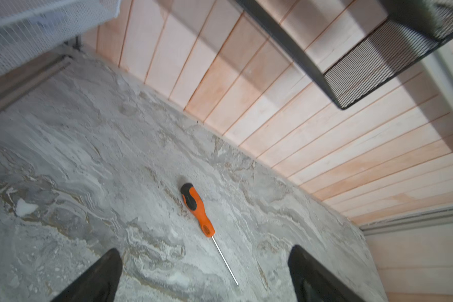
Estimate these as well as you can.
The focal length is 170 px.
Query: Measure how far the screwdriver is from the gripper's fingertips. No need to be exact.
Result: The screwdriver is 22 centimeters away.
